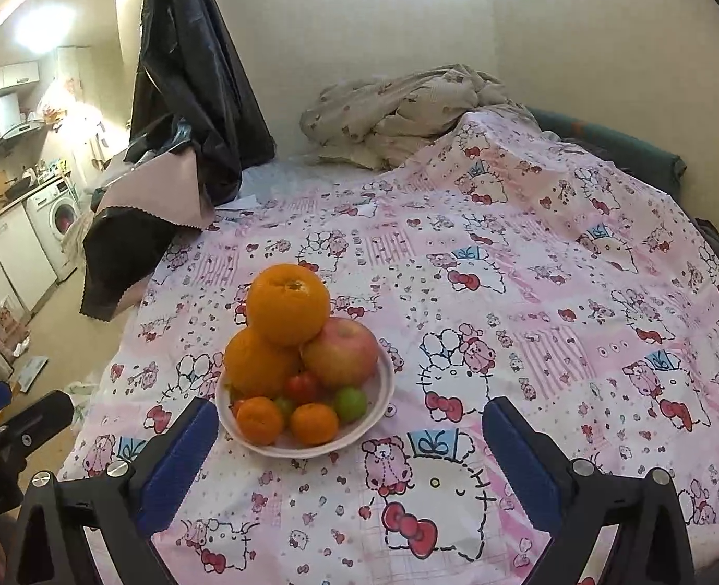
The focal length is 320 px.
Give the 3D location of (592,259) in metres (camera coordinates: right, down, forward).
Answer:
(0.437, -0.067, 0.485)

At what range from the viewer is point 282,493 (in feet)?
0.813

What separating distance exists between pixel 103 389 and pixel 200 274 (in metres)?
0.289

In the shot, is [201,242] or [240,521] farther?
[201,242]

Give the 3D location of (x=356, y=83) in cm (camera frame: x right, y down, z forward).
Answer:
(-0.7, -83.8, 109.4)

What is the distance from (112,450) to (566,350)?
0.557 meters

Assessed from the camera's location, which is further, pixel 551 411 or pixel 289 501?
pixel 551 411

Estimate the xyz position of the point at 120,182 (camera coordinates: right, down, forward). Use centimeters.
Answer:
(-47.1, -22.7, 48.4)

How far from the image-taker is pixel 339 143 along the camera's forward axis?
114.6 centimetres

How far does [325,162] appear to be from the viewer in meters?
1.262

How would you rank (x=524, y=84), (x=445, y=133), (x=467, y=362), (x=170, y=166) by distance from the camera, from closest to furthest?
1. (x=467, y=362)
2. (x=170, y=166)
3. (x=445, y=133)
4. (x=524, y=84)

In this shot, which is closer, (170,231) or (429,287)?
(429,287)

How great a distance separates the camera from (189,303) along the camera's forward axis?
0.490m

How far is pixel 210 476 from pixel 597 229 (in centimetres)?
76.4

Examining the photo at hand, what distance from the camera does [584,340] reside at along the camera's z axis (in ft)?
1.104

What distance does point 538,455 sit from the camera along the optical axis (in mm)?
69

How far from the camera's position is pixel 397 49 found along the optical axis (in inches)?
51.81

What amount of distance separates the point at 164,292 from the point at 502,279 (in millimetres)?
582

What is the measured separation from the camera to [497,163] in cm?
70.3

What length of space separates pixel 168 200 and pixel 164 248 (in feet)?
0.333

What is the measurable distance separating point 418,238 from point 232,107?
3.646ft

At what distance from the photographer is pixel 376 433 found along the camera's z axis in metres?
0.298

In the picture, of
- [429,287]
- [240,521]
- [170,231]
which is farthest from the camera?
[170,231]
